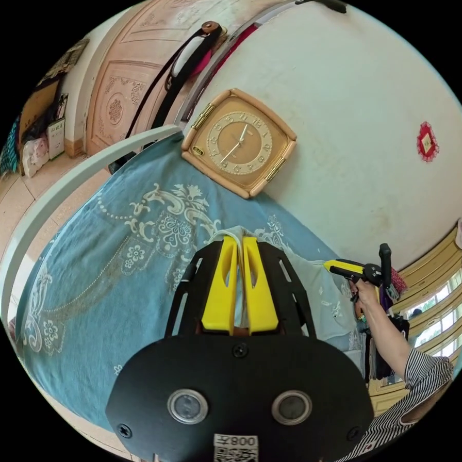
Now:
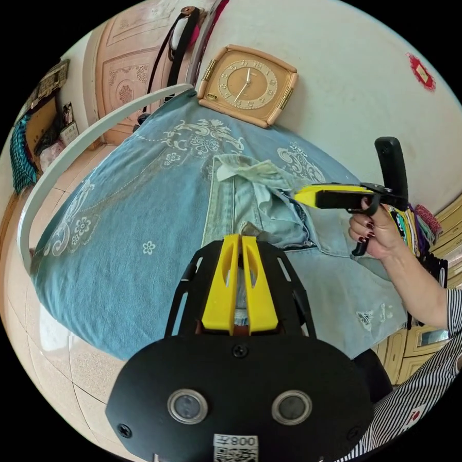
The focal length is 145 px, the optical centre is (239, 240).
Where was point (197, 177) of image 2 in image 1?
[162, 291]
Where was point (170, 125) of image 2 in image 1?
[141, 191]
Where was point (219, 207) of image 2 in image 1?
hidden
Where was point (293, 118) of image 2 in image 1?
[277, 187]
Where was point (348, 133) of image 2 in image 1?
[329, 206]
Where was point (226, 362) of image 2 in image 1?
on the gripper
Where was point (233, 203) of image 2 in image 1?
hidden
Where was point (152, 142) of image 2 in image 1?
[114, 221]
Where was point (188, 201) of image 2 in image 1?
[152, 325]
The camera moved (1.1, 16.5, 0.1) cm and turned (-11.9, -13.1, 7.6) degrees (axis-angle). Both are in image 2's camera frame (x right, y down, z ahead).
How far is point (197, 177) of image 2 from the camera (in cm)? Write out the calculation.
Match in image 1: (162, 291)
Lens distortion: too large to triangulate
Depth ≈ 24.9 cm
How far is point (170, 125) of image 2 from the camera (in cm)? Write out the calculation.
Match in image 1: (141, 191)
Lens distortion: too large to triangulate
Depth ≈ 28.8 cm
